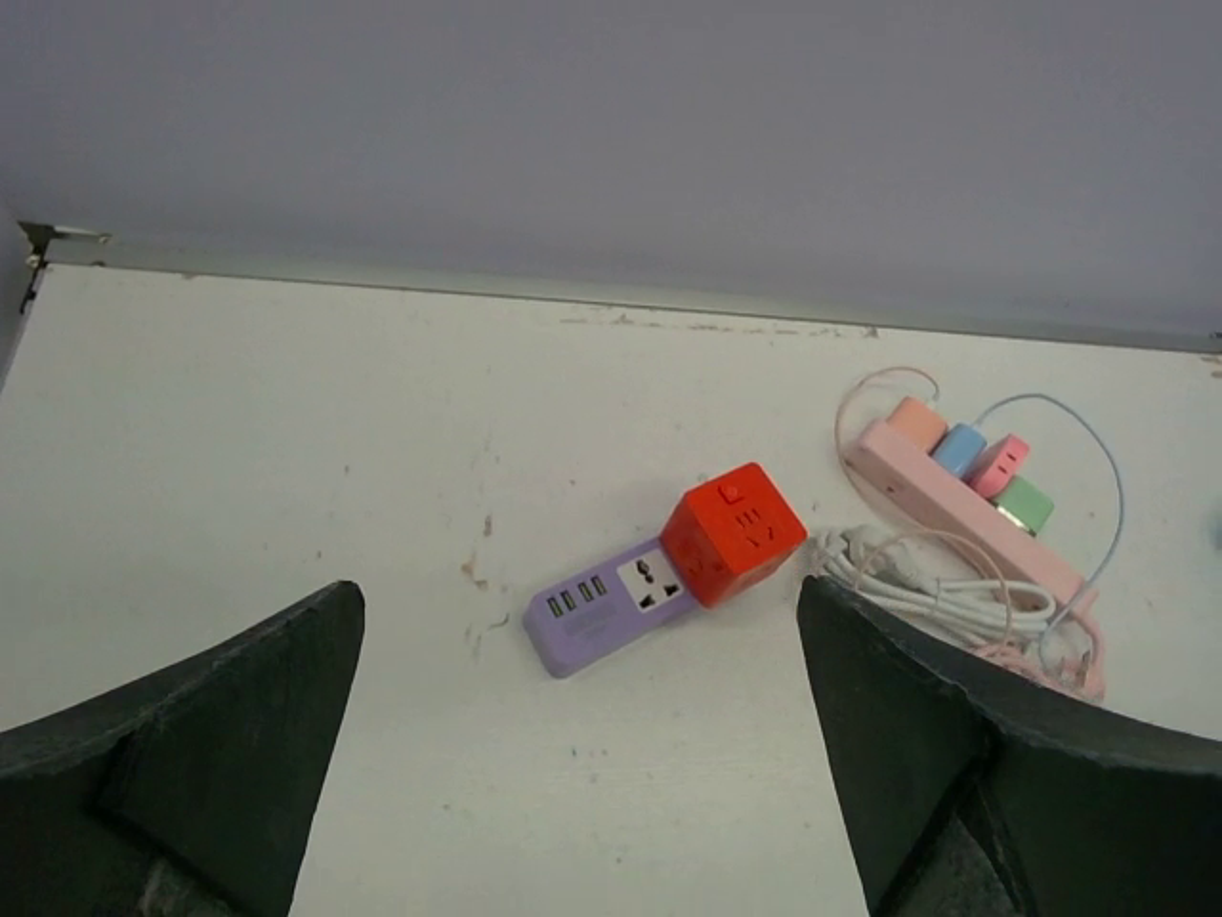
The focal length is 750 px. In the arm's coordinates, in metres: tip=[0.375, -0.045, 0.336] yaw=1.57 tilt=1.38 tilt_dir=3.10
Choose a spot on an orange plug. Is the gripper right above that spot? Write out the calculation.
Orange plug: pixel (732, 530)
Going straight down, the gripper lands at: (489, 790)
Offset right in the picture ≈ 0.124 m
Offset up in the picture ≈ 0.134 m
Picture right, in the arm's axes = (cos(yaw), sin(yaw)) = (cos(1.57), sin(1.57)) = (0.001, 1.000)
Picture up, in the arm's axes = (-sin(yaw), cos(yaw)) = (-1.000, 0.001)
Move = offset right * picture right + offset up * picture up = 0.124 * (0.001, 1.000) + 0.134 * (-1.000, 0.001) = (-0.134, 0.124) m
Goal = tip + move = (0.375, -0.045) + (-0.134, 0.124) = (0.241, 0.079) m
Distance to move = sqrt((-0.134)^2 + 0.124^2) = 0.183 m
Lined up (within 0.02 m)? 0.183 >= 0.02, so no
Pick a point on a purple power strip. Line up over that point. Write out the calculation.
Purple power strip: pixel (613, 602)
Going straight down, the gripper lands at: (489, 790)
Offset right in the picture ≈ 0.066 m
Offset up in the picture ≈ 0.106 m
Picture right, in the arm's axes = (cos(yaw), sin(yaw)) = (cos(1.57), sin(1.57)) = (0.001, 1.000)
Picture up, in the arm's axes = (-sin(yaw), cos(yaw)) = (-1.000, 0.001)
Move = offset right * picture right + offset up * picture up = 0.066 * (0.001, 1.000) + 0.106 * (-1.000, 0.001) = (-0.106, 0.066) m
Goal = tip + move = (0.375, -0.045) + (-0.106, 0.066) = (0.269, 0.021) m
Distance to move = sqrt((-0.106)^2 + 0.066^2) = 0.125 m
Lined up already (within 0.02 m)? 0.125 >= 0.02, so no
